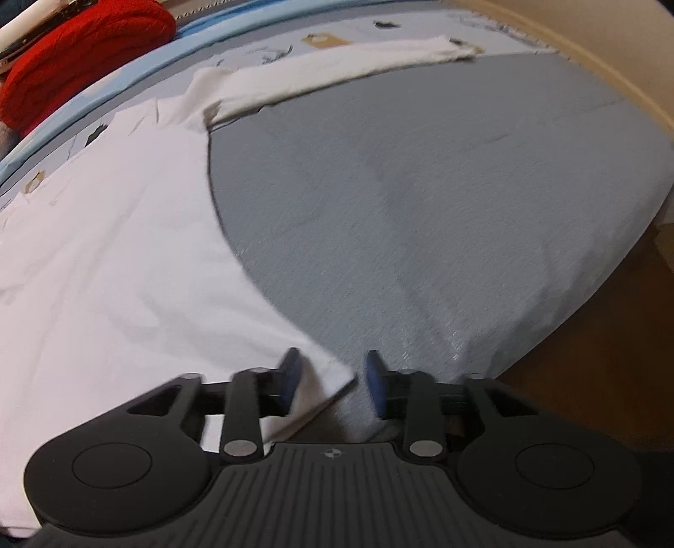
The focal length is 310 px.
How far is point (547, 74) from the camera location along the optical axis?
15.59 inches

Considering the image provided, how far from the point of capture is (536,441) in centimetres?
5.2

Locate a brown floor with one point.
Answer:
[611, 337]

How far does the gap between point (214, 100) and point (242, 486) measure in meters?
0.47

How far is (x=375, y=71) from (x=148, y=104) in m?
0.39

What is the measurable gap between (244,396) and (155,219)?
0.26 m

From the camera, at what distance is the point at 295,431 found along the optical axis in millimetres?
168

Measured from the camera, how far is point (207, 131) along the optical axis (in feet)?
1.09

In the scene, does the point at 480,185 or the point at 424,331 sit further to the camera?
the point at 480,185

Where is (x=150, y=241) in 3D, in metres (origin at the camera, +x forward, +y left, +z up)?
(0.253, 0.169, 0.037)

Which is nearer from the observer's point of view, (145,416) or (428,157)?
(145,416)

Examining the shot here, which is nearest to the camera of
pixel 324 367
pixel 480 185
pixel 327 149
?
pixel 324 367

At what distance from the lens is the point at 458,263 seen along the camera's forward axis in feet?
0.71

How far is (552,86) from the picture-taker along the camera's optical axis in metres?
0.37

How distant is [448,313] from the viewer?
200 millimetres

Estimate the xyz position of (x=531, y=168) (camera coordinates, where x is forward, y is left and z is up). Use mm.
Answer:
(266, -206, 119)

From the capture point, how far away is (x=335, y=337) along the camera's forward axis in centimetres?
19.9

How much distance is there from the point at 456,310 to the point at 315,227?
0.403ft
